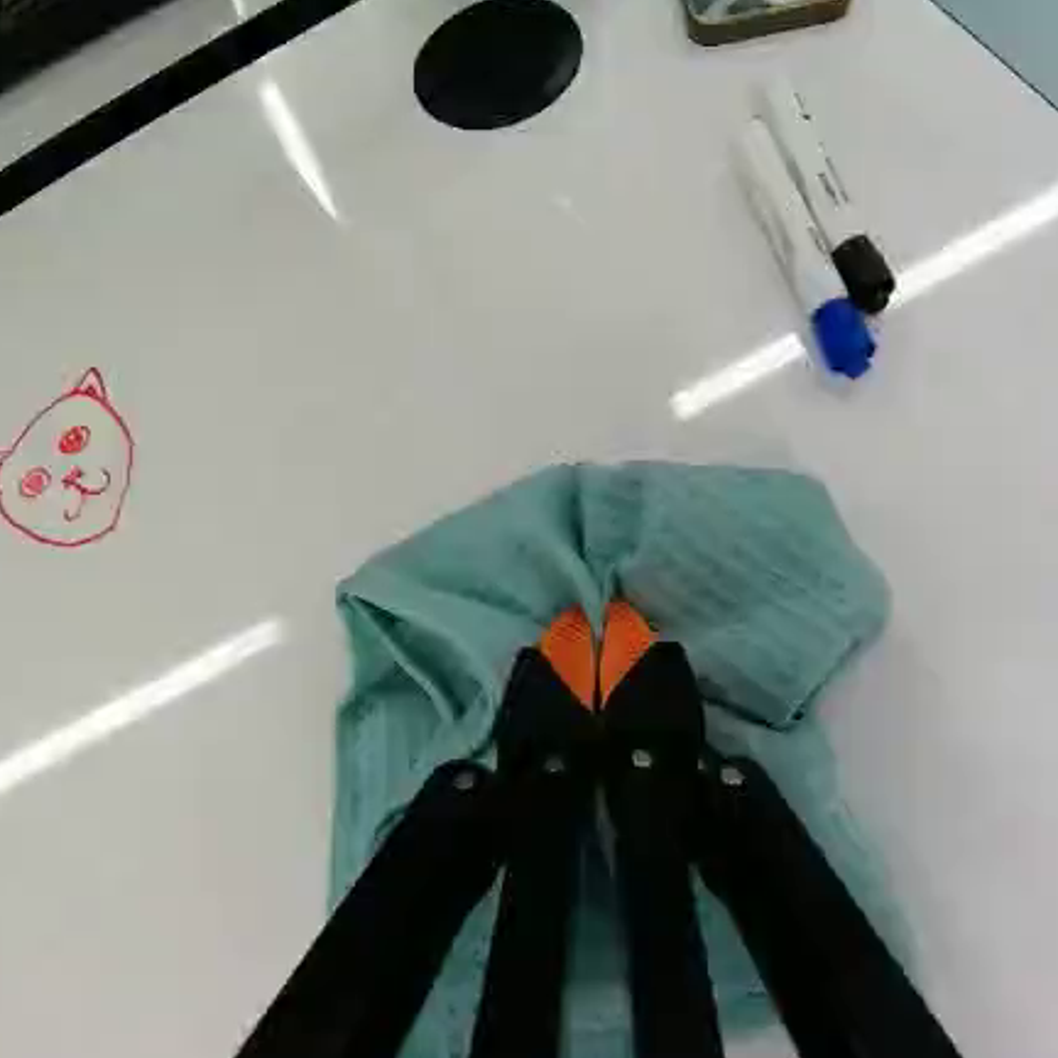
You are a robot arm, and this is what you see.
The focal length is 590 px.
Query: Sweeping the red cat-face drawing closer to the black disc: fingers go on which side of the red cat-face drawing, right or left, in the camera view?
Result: left
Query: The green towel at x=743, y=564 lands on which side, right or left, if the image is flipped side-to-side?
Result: left
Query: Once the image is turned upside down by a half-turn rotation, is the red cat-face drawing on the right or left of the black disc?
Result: right
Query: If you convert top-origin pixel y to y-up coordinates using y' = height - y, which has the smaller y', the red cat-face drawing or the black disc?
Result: the red cat-face drawing
